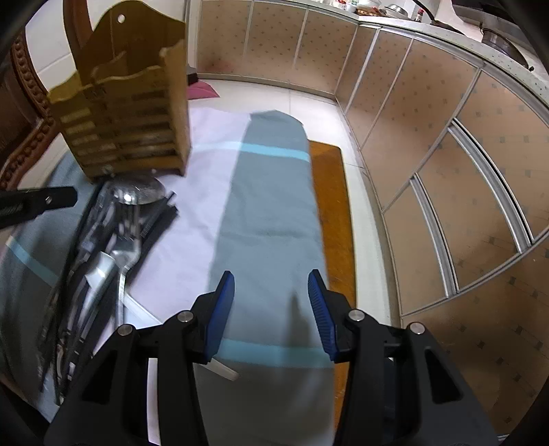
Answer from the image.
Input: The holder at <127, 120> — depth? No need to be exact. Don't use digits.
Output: Fifteen centimetres.
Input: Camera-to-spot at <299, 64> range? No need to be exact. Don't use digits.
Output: One hundred twenty-four centimetres.
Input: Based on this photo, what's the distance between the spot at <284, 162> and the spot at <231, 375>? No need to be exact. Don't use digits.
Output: Twenty-one centimetres.
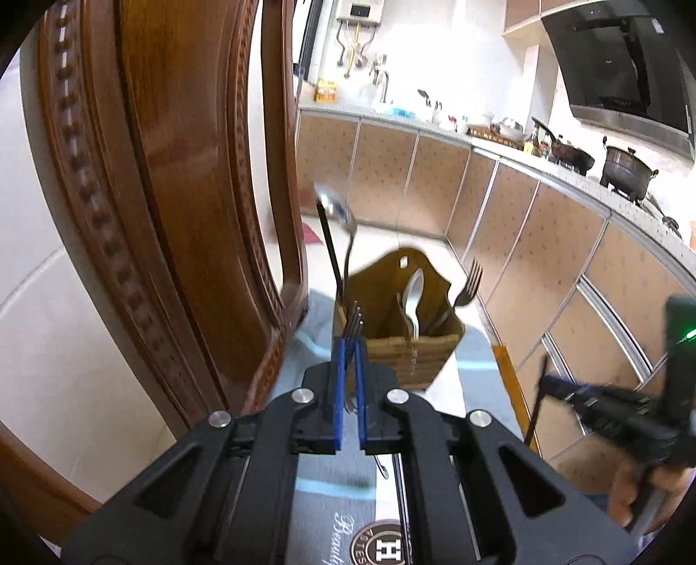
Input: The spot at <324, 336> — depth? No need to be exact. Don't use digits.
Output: Forty-two centimetres.
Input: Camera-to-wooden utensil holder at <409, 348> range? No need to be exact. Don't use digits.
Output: Twenty-seven centimetres.
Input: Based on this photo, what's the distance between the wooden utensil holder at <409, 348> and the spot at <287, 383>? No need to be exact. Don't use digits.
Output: Seventeen centimetres.
